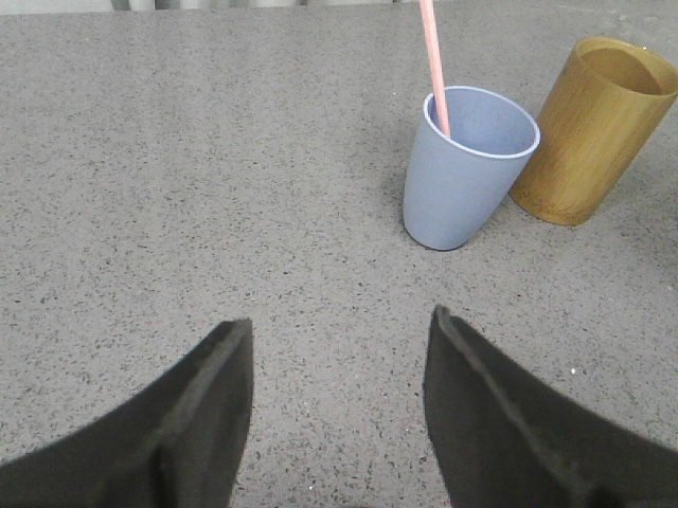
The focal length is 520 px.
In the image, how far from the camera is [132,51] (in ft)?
1.716

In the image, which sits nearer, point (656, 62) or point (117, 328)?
point (117, 328)

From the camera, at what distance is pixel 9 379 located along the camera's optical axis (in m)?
0.285

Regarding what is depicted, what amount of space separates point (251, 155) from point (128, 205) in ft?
0.361

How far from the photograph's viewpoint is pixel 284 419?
294mm

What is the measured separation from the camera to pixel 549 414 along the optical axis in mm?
77

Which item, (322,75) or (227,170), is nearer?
(227,170)

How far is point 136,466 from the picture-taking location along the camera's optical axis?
0.065m

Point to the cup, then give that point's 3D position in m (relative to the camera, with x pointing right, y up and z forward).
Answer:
(461, 170), at (0.077, 0.038, 0.329)

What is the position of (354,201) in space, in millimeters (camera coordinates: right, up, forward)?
(12, 24, 425)

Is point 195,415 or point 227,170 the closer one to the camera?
point 195,415

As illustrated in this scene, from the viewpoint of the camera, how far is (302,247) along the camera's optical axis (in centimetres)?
38.3

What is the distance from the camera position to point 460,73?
1.963 feet

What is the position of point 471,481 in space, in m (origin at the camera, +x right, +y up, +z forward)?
(0.023, -0.044, 0.092)

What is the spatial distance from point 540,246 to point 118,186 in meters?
0.335

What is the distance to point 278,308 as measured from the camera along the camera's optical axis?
1.125ft

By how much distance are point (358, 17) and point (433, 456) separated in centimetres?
53.6

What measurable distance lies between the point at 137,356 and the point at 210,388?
0.243m
